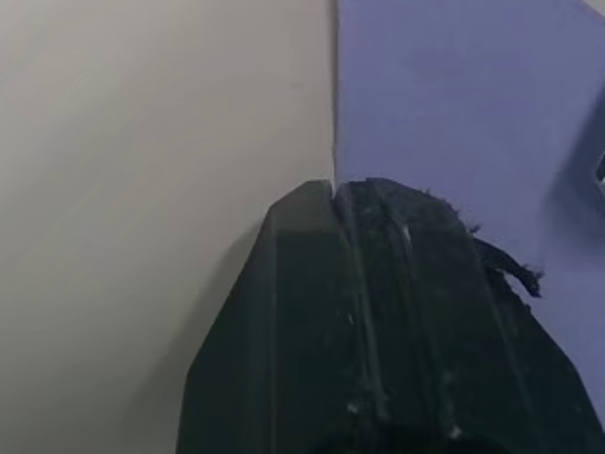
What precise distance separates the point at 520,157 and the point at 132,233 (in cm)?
5.2

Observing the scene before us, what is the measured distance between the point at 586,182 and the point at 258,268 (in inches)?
1.99

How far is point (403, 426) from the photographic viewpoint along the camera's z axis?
5.9 cm

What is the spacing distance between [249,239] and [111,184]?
0.77 inches

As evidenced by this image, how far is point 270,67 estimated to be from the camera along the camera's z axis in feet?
0.362

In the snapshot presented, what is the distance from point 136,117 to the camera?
103 millimetres

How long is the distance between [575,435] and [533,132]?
5.0 centimetres

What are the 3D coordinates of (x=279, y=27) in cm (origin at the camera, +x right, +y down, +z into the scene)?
(-0.3, -3.1, 11.3)

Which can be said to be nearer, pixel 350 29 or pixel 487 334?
pixel 487 334

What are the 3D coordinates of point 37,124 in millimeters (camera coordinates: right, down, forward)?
(-36, -14, 101)

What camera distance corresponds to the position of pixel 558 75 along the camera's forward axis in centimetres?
10.6

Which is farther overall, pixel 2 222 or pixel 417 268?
pixel 2 222

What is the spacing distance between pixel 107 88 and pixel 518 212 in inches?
2.30

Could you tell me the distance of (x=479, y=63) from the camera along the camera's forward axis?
106 mm

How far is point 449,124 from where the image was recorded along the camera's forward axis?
0.332ft

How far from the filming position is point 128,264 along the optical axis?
0.095m

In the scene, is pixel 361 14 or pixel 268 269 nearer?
pixel 268 269

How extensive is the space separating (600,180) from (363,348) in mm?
47

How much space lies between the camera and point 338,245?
7.2 centimetres

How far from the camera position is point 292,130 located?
0.108 meters

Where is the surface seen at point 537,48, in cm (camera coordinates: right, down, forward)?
(3.4, -2.6, 10.8)
